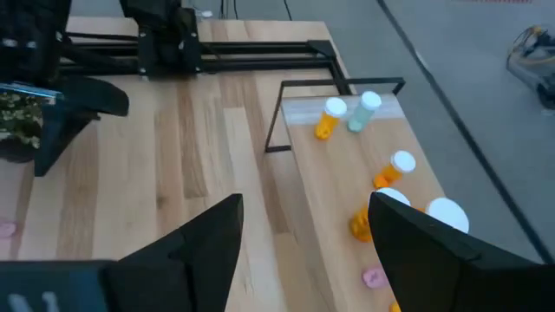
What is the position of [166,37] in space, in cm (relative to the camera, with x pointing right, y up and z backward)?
(-22.6, 23.5, -54.3)

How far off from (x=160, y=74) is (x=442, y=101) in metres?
2.117

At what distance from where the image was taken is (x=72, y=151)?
1.538 feet

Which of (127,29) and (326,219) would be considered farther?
(127,29)

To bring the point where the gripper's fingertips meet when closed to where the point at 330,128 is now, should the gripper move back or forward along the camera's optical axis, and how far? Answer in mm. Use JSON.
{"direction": "forward", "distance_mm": 264}

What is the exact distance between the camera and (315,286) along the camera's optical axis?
0.435 metres

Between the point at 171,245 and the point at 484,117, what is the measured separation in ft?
8.454

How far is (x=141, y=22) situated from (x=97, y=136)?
0.217m

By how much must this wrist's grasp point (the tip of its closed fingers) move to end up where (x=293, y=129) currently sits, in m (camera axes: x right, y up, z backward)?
(0.006, 0.058, -0.284)

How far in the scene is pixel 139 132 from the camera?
0.510 metres

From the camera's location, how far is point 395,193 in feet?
0.960

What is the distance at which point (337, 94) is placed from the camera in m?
0.654

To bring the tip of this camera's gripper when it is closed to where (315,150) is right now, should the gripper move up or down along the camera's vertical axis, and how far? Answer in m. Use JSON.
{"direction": "up", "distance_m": 0.029}

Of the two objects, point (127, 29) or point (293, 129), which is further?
point (127, 29)

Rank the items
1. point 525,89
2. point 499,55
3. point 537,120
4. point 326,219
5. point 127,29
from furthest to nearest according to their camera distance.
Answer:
point 499,55 → point 525,89 → point 537,120 → point 127,29 → point 326,219

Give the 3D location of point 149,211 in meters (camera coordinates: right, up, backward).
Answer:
(-0.211, -0.085, -0.445)

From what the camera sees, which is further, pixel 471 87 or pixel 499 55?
pixel 499 55

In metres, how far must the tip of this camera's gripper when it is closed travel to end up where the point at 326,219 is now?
0.237

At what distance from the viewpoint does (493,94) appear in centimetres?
226.0

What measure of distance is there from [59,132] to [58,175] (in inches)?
9.33

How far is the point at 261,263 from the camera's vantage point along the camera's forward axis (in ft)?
1.436

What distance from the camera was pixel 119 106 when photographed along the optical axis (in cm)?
27.9

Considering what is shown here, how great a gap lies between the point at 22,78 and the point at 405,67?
94.59 inches

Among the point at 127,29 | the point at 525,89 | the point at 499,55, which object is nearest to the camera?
the point at 127,29

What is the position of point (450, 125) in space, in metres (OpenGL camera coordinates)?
(1.199, 0.232, -1.980)

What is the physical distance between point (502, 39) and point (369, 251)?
3.417 m

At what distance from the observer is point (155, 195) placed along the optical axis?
45.9 centimetres
